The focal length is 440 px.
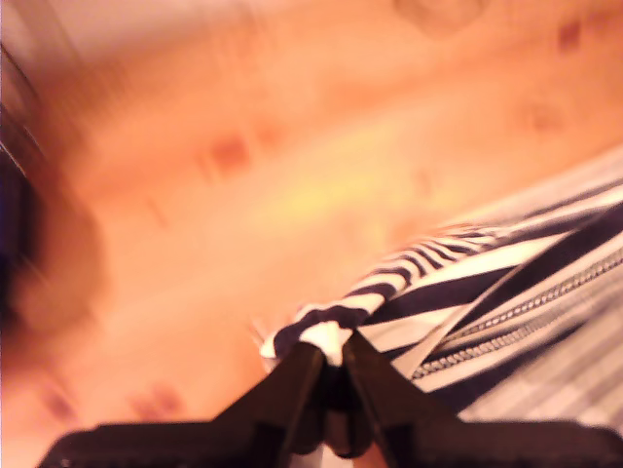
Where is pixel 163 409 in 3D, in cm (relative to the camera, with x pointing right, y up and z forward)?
(-12.6, -13.2, 35.0)

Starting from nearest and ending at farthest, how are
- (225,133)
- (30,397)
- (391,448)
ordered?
(391,448)
(30,397)
(225,133)

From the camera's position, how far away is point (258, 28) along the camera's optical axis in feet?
1.90

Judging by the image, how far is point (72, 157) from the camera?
488mm

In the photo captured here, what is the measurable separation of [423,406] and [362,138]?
418 mm

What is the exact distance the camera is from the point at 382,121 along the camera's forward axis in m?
0.49

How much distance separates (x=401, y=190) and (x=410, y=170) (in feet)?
0.09

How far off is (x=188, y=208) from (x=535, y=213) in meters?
0.34

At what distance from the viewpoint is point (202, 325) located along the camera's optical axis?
1.258 ft

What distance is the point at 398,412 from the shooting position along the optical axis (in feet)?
0.27

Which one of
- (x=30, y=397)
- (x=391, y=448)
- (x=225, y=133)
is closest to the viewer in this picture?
(x=391, y=448)

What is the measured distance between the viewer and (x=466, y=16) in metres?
0.56

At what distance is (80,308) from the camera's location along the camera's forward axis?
0.40m

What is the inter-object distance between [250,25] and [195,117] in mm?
167

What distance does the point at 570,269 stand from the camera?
37.4 centimetres

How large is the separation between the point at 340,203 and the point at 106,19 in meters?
0.35

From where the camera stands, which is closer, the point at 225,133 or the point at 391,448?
the point at 391,448

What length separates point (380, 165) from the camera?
1.498ft

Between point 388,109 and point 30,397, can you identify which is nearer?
point 30,397

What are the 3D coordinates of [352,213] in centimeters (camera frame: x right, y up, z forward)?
(3.0, 2.9, 43.1)

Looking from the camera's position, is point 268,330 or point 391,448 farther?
point 268,330

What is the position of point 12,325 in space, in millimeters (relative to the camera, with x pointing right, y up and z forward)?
(-274, -73, 391)

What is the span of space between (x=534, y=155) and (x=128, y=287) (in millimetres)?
418
